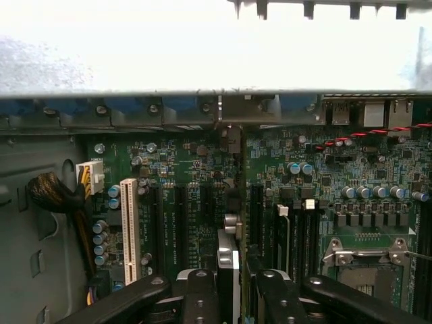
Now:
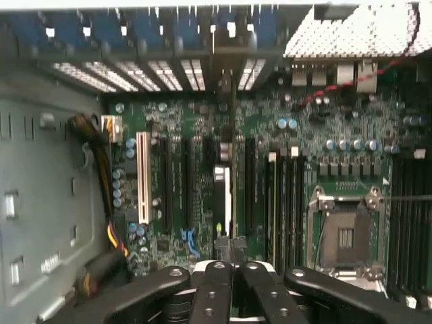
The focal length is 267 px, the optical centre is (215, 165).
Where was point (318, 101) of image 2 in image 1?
[339, 143]
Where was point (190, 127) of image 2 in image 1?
[185, 171]
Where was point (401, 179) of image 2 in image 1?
[430, 230]
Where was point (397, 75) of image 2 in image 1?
[429, 109]
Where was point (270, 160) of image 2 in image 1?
[281, 214]
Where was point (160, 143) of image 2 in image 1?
[150, 191]
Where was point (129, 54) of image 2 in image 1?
[100, 123]
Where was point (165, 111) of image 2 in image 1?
[154, 152]
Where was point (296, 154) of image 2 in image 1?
[311, 207]
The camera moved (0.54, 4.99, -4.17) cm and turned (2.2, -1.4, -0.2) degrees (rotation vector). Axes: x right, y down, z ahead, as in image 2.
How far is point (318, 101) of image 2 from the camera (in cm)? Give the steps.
In image 1: (339, 143)
Lens distortion: small
Without the rotation = (339, 143) rotated by (-2.2, 1.4, 0.2) degrees = (347, 154)
Disparity in y = 154 - 101 = 53 px
Pixels from centre = 154 - 165 = -11 px
Depth = (focal length * move down - pixels from centre * move ahead) / disparity = (267 * 4.99 - (-11) * (-4.17)) / 53 = (1332.33 - 45.87) / 53 = 1286.46 / 53 = 24.3 cm
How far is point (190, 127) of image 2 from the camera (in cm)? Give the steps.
In image 1: (185, 171)
Lens distortion: small
Without the rotation = (185, 171) rotated by (-2.2, 1.4, 0.2) degrees = (192, 181)
Disparity in y = 181 - 127 = 54 px
Pixels from centre = 181 - 165 = 16 px
Depth = (focal length * move down - pixels from centre * move ahead) / disparity = (267 * 4.99 - 16 * (-4.17)) / 54 = (1332.33 - (-66.72)) / 54 = 1399.05 / 54 = 25.9 cm
